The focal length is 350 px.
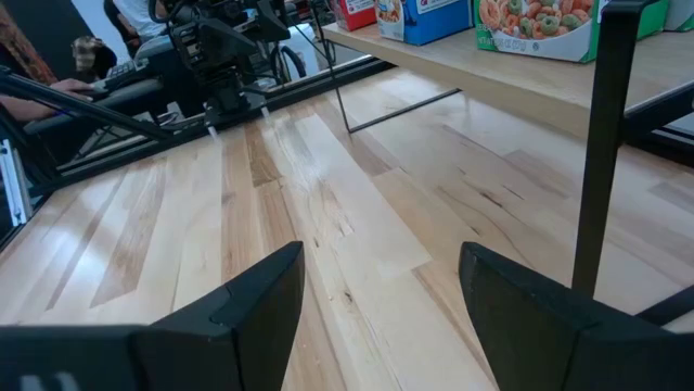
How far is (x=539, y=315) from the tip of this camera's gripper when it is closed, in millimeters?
49

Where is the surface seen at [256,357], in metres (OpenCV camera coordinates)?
(-0.018, 0.031, 0.067)

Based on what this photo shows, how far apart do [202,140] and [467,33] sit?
529 mm

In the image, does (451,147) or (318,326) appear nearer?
(318,326)

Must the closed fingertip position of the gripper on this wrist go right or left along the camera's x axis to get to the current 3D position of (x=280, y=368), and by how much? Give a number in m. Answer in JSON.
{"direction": "left", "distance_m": 0.027}

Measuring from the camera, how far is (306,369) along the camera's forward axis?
23.0 centimetres

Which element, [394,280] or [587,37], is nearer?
[587,37]

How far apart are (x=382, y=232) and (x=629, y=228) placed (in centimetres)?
18.6

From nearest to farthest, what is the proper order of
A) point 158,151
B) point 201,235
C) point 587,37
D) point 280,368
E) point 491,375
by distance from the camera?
1. point 280,368
2. point 587,37
3. point 491,375
4. point 201,235
5. point 158,151

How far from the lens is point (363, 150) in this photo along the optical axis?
0.447 meters

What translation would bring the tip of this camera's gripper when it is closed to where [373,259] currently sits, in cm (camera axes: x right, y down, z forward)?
(0.8, 3.2, 18.4)

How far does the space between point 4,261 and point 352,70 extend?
0.616 m

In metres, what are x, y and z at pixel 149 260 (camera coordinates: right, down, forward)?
(-0.213, 0.065, 0.368)

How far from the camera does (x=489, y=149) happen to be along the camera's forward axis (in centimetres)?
38.1

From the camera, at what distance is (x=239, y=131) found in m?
0.622

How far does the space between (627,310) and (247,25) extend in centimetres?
57.4

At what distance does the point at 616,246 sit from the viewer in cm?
24.6

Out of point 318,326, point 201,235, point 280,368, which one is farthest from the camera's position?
point 201,235

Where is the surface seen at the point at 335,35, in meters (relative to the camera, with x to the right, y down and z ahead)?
(-0.018, -0.180, 0.387)

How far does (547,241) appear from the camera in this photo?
264mm

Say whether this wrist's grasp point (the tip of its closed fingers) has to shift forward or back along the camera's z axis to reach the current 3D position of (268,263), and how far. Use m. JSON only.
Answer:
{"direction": "back", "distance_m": 0.021}

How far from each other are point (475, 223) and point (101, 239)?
1.423 feet

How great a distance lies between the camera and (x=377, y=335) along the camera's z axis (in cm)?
23.8

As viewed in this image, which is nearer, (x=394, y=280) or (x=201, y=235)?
(x=394, y=280)

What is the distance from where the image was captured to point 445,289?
253mm

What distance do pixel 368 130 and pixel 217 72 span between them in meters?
0.357

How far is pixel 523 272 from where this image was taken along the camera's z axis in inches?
3.28
